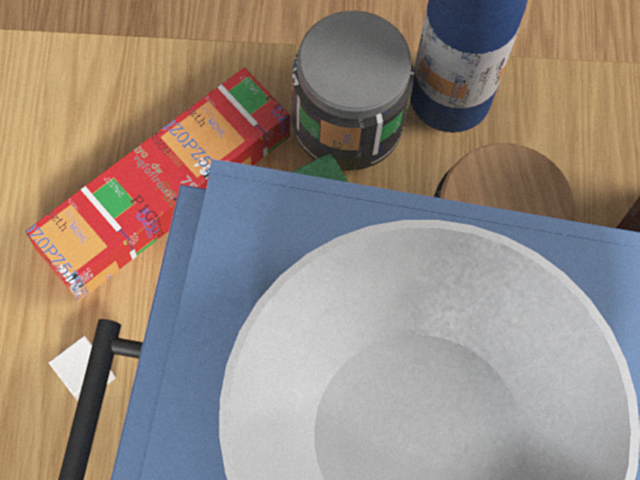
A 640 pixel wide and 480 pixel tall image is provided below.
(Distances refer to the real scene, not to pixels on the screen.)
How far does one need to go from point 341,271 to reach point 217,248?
0.058 metres

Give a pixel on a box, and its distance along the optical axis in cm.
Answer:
[153,181], 79.4 cm

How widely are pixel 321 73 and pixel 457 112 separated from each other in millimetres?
114

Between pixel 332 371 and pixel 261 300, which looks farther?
pixel 332 371

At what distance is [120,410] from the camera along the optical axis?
778 millimetres

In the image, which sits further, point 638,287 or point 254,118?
point 254,118

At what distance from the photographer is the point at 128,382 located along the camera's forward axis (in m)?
0.784

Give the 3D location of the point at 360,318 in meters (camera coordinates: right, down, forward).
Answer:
(0.015, 0.029, 0.437)

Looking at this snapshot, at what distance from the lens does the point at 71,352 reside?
0.762m

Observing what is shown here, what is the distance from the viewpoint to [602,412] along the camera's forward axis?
410 mm

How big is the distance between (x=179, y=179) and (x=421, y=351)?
38.6cm

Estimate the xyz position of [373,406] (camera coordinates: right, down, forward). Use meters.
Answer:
(0.019, 0.061, 0.433)

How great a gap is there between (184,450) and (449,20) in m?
0.382

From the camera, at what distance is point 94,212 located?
2.576 feet

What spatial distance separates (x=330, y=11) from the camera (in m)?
1.709

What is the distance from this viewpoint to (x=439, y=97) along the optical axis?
2.653 feet

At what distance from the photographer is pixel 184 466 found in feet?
1.405

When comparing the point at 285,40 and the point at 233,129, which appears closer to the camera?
the point at 233,129
